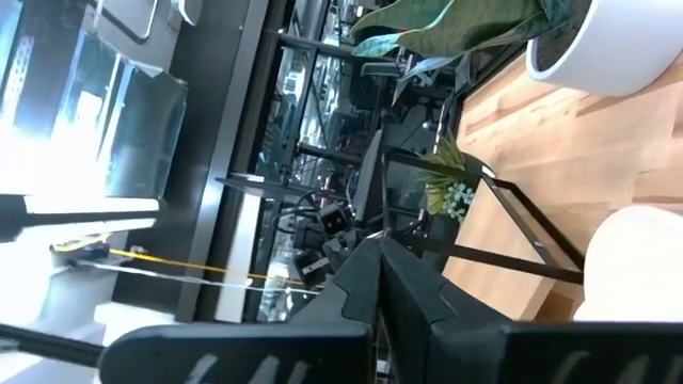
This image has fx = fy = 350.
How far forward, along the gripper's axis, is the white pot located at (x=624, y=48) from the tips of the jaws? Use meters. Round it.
0.18 meters.
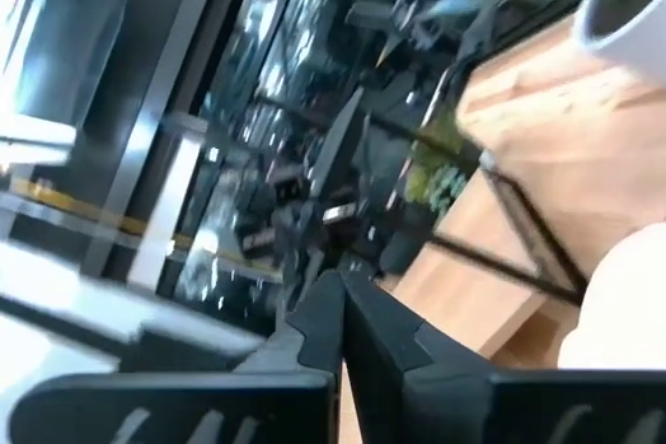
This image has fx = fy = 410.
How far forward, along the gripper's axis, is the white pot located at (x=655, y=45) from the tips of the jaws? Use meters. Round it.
0.18 meters.
